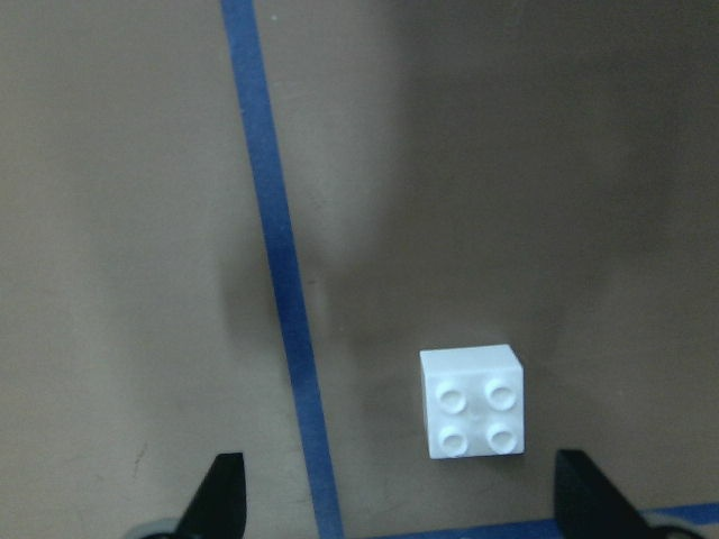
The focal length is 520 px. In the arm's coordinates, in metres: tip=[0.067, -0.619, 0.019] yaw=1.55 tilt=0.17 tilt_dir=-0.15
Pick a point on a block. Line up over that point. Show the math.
Block: pixel (472, 400)
Where the gripper would land: (398, 411)
Offset right in the picture ≈ 0.023 m
Offset up in the picture ≈ 0.013 m
Picture right, in the arm's axes = (cos(yaw), sin(yaw)) = (cos(1.55), sin(1.55)) = (0.021, 1.000)
Picture up, in the arm's axes = (-sin(yaw), cos(yaw)) = (-1.000, 0.021)
Move = offset right × picture right + offset up × picture up = 0.023 × (0.021, 1.000) + 0.013 × (-1.000, 0.021) = (-0.013, 0.023) m
Goal = tip + move = (0.067, -0.619) + (-0.013, 0.023) = (0.054, -0.596) m
Length of the move = √((-0.013)² + 0.023²) = 0.026 m
Already lined up (within 0.02 m)? 0.026 ≥ 0.02, so no
